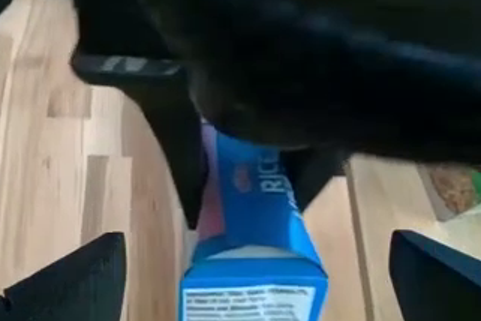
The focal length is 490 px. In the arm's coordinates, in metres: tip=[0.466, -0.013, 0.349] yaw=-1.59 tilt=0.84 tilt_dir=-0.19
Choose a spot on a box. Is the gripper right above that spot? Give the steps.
Box: pixel (253, 288)
Going straight down, the gripper lands at: (265, 250)
Gap right in the image ≈ 0.005 m (measured parallel to the ground, though from here the point appears left of the landing spot)
Gap up in the image ≈ -0.002 m
Image right, in the arm's axes = (cos(yaw), sin(yaw)) = (cos(-1.59), sin(-1.59)) = (-0.019, -1.000)
Image up, in the arm's axes = (-sin(yaw), cos(yaw)) = (1.000, -0.019)
Move = gap right * image right + gap up * image up = 0.005 * (-0.019, -1.000) + (-0.002) * (1.000, -0.019) = (-0.002, -0.005) m
Goal = tip + move = (0.466, -0.013) + (-0.002, -0.005) = (0.464, -0.018) m
Length of the move = sqrt((-0.002)^2 + (-0.005)^2) = 0.005 m
Lined up (within 0.02 m)? 0.005 < 0.02, so yes
